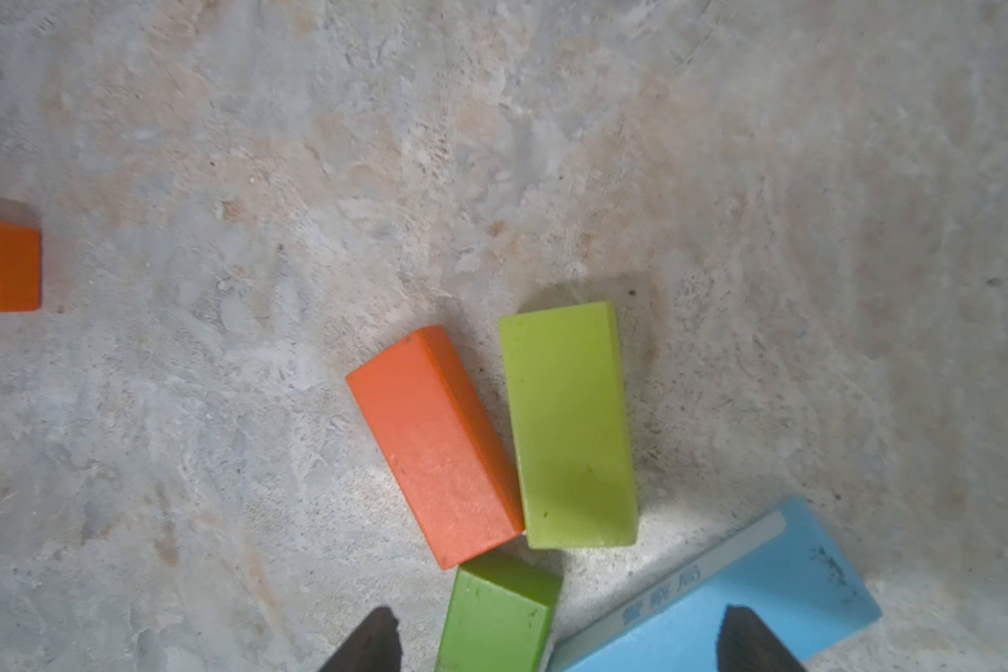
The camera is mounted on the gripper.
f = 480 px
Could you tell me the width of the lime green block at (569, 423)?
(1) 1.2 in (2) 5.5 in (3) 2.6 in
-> (1) 1.2 in
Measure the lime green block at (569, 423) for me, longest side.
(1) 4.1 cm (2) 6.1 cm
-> (2) 6.1 cm
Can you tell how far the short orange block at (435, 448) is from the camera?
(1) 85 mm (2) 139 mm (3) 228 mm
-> (2) 139 mm
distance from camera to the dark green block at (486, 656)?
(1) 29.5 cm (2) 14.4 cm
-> (2) 14.4 cm
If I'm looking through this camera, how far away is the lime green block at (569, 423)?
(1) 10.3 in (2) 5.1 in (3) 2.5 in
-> (2) 5.1 in
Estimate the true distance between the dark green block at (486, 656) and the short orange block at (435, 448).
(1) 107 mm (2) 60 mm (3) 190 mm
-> (2) 60 mm
